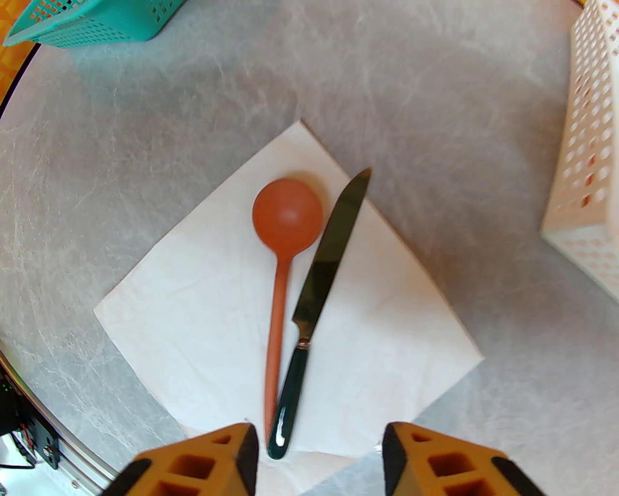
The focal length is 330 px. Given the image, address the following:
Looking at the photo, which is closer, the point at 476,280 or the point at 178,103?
the point at 476,280

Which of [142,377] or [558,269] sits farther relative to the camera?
[142,377]

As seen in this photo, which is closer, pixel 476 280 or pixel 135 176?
pixel 476 280

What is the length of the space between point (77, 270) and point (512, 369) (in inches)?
13.56

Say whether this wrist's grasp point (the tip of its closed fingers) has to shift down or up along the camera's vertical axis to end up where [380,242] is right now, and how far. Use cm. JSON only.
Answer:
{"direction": "up", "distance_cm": 6.3}

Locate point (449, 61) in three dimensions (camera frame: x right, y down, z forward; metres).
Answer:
(0.101, -0.154, 0.189)

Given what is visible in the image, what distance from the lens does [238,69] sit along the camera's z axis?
0.204 metres

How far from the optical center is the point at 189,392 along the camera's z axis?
202 millimetres

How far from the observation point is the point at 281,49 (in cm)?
20.2

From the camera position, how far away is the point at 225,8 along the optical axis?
20.8cm

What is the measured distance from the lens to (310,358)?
19.5 cm

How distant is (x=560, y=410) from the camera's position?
0.177 meters

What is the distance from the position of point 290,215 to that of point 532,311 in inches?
6.80

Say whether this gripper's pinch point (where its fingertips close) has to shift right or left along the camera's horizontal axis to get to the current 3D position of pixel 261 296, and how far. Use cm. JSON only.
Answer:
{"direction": "left", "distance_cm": 3.5}

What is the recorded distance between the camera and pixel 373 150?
0.194m

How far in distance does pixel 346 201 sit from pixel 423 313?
0.272 ft

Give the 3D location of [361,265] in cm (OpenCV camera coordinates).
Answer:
(2.9, -0.1, 19.3)

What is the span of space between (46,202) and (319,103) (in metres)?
0.268

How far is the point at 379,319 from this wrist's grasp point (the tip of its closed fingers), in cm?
11.0

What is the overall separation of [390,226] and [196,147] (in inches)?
5.62

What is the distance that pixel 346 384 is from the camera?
0.193 metres

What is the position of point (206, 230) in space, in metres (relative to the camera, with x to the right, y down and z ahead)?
(-0.070, -0.024, 0.203)

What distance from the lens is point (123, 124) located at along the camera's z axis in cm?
21.4

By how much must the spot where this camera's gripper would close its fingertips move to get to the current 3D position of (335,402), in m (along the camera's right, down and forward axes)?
(0.011, 0.037, 0.103)

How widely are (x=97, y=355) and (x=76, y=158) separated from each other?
0.577 feet
